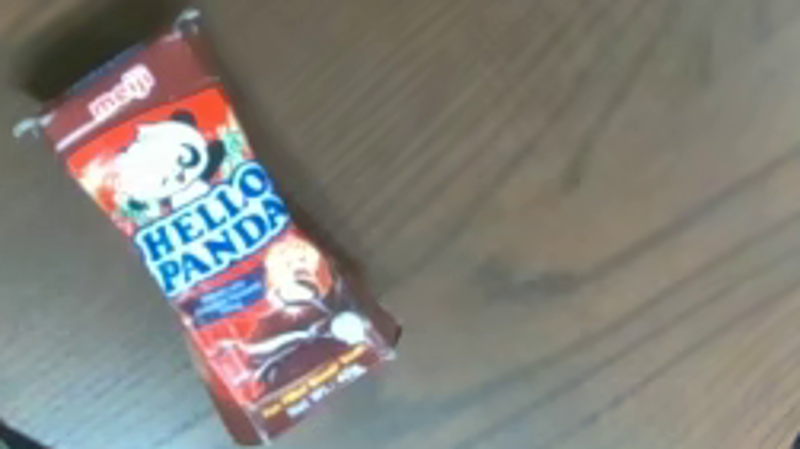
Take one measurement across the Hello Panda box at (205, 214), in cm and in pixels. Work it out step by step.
Actual span ~ 13.8 cm
Endpoints: (106, 68), (327, 392)
Span in the image = sqrt((327 - 106)**2 + (392 - 68)**2) = 392 px
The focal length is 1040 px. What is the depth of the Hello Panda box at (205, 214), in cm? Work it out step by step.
Depth = focal length * actual span / span in the image = 1040 * 13.8 / 392 = 36.6 cm
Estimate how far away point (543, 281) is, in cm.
42.8
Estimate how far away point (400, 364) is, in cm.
41.9
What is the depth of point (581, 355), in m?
0.431
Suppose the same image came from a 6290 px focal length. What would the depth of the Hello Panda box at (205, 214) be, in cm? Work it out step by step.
Depth = focal length * actual span / span in the image = 6290 * 13.8 / 392 = 221.4 cm
